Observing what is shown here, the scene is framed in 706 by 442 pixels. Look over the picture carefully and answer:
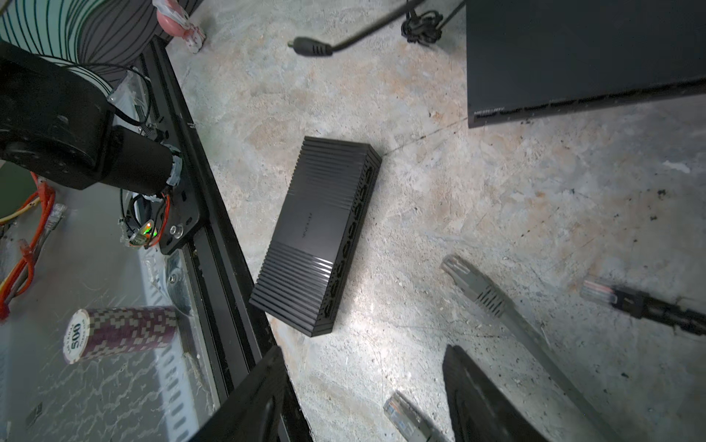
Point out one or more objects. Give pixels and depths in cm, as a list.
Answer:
- switch [324,237]: 18.9 cm

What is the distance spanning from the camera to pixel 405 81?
223 millimetres

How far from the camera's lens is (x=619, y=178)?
0.15m

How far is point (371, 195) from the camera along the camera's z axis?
211mm

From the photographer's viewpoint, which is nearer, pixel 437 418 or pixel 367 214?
pixel 437 418

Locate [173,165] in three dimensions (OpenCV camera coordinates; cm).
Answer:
(-23.1, -5.8, 30.1)

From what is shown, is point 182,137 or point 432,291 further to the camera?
point 182,137

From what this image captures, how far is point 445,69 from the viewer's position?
21.0 cm

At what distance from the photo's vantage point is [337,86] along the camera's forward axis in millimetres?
253

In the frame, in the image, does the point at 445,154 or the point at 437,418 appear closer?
the point at 437,418

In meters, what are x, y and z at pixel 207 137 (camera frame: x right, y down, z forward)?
(-0.202, -0.097, 0.321)

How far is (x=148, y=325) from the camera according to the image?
0.24 m

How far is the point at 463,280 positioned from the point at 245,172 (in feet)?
0.80

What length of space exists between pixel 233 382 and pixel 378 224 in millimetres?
143

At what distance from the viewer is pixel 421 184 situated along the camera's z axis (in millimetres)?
196

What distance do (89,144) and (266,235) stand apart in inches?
6.87

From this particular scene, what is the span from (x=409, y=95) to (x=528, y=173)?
11.3 centimetres

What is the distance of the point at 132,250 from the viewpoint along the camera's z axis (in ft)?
1.07
